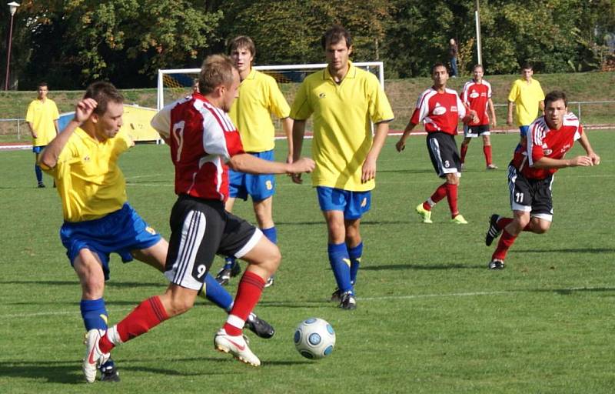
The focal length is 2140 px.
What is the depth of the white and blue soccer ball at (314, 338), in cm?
1246.9
